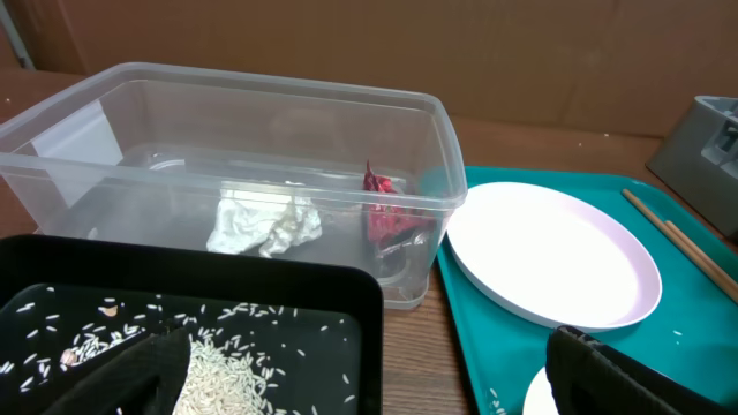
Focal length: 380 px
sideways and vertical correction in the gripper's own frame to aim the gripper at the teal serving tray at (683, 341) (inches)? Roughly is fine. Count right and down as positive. (10, 6)
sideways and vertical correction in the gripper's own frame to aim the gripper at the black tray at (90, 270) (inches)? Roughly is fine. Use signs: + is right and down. (-8, 3)
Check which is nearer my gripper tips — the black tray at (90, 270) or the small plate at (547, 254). black tray
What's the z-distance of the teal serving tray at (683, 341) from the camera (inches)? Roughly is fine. 12
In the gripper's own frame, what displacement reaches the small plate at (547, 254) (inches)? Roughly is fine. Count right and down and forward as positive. (7, 5, 9)
